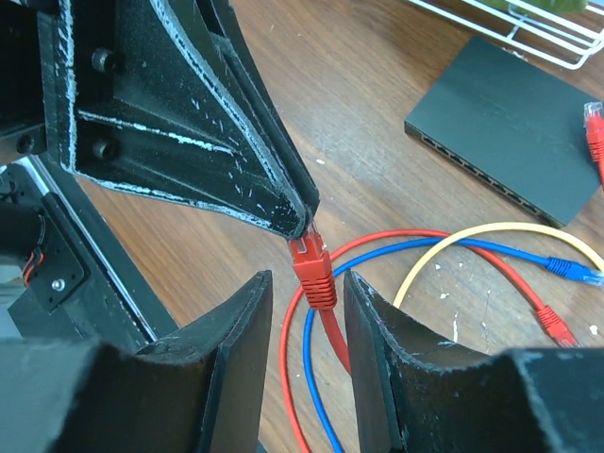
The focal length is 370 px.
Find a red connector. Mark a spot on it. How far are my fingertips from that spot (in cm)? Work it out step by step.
Where the fingertips would meet: pixel (306, 277), depth ≈ 14.9 cm
Red connector: pixel (313, 269), depth ≈ 14.2 cm
Forward = object depth − fingertip depth = 14.2 − 14.9 = -0.7 cm
Right of the fingertips ≈ 0.3 cm
Down from the fingertips ≈ -0.4 cm
Total distance = √(forward² + right² + down²) = √((-0.7)² + 0.3² + (-0.4)²) = 0.9 cm
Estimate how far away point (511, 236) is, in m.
0.321
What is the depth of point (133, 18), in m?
0.105
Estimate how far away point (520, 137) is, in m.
0.308
